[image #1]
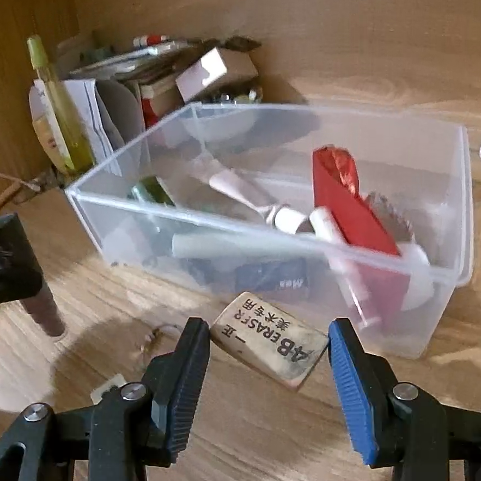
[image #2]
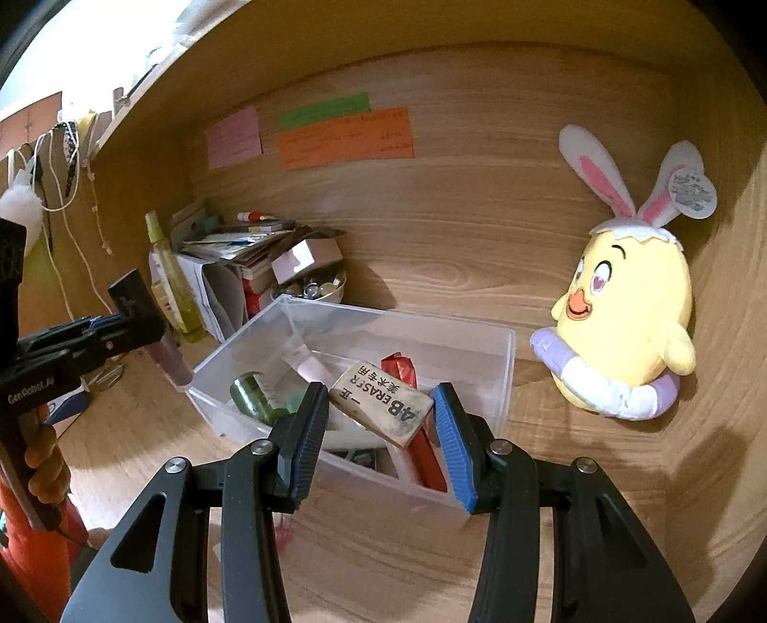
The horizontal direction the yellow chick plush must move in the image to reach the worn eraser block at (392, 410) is left.
